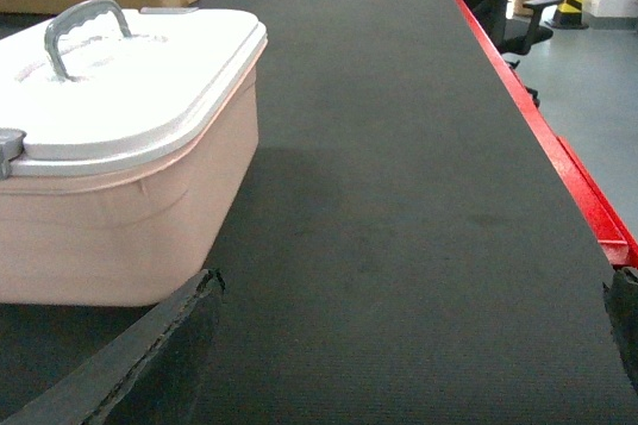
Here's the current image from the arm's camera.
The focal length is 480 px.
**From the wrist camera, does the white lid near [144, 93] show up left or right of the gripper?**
left

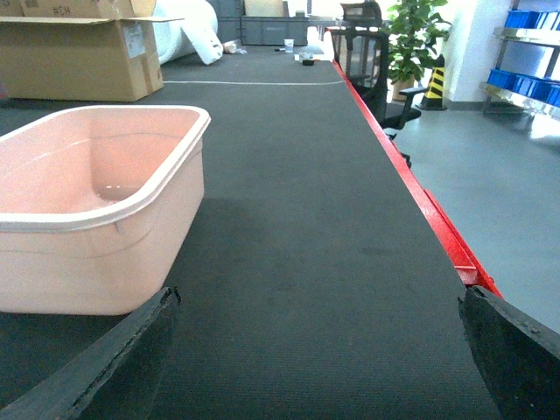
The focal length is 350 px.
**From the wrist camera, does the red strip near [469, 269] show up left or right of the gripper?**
right

